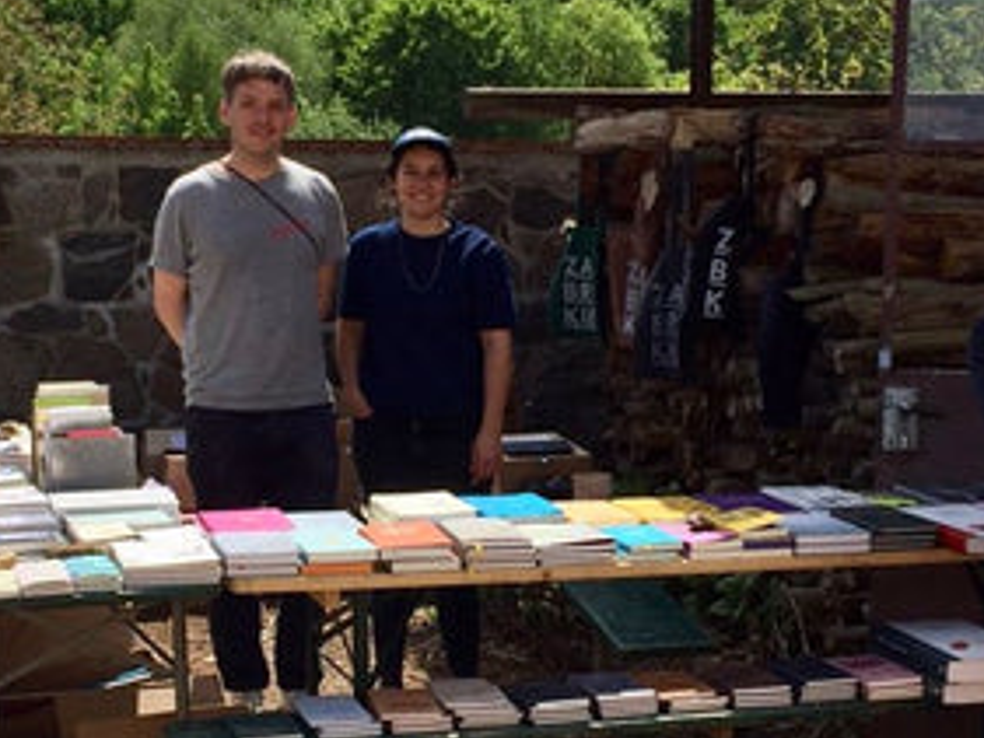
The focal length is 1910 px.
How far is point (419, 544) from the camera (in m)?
4.422
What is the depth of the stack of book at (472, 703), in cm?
441.0
